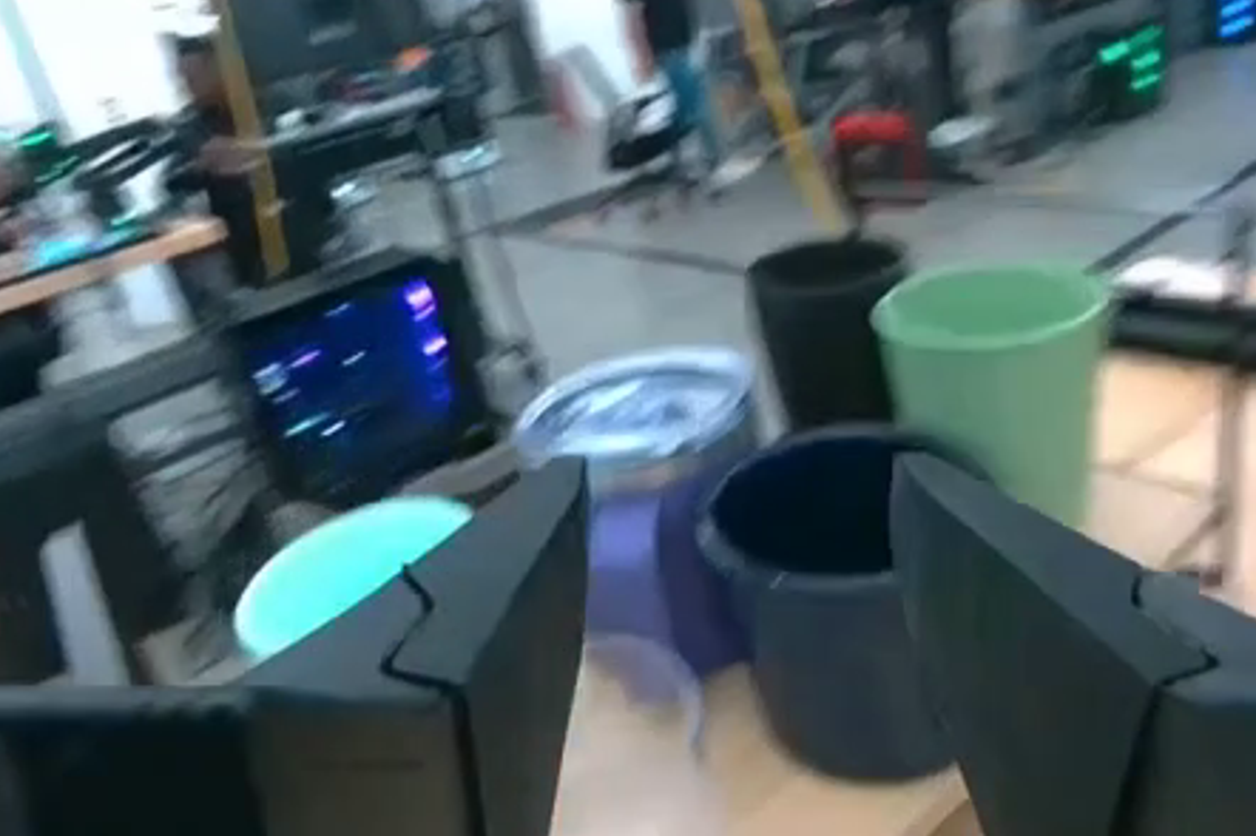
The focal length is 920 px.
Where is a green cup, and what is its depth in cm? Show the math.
Position in the image: (990, 365)
Edges: (889, 375), (1093, 398)
Span in pixels = sqrt((1093 - 889)**2 + (398 - 375)**2) = 205 px
True span ~ 7.4 cm
Distance = focal length * true span / span in pixels = 920 * 7.4 / 205 = 33.2 cm
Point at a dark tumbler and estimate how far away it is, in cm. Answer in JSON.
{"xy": [828, 362], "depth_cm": 39.9}
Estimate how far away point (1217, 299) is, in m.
0.66
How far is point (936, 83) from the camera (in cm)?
456.0
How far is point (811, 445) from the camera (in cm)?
35.2
